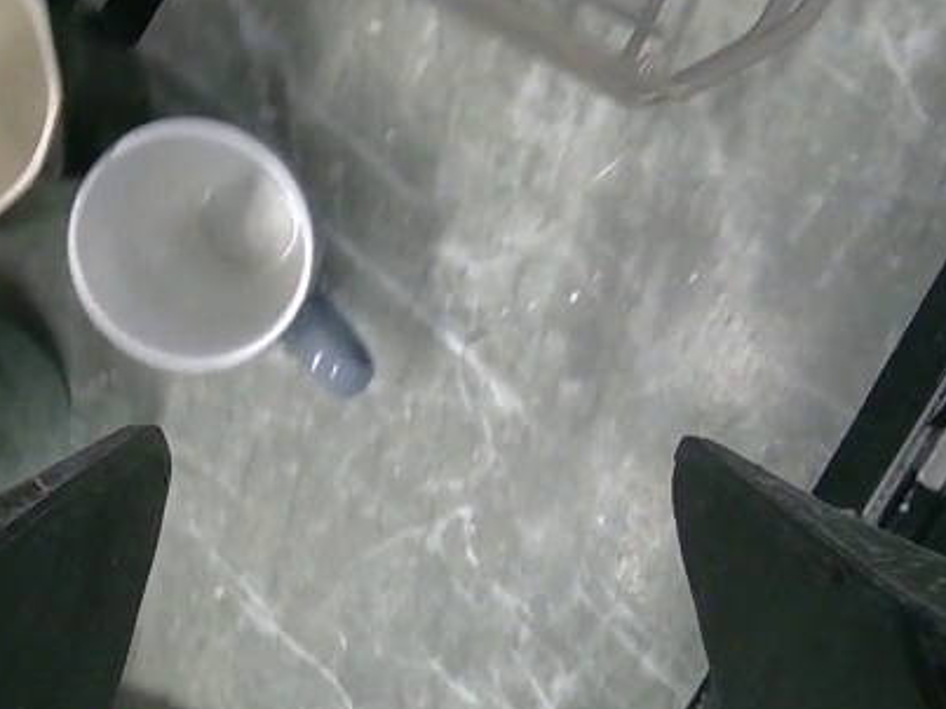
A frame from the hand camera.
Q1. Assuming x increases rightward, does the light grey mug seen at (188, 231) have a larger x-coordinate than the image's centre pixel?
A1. no

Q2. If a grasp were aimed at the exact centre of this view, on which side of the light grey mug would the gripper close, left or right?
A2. right

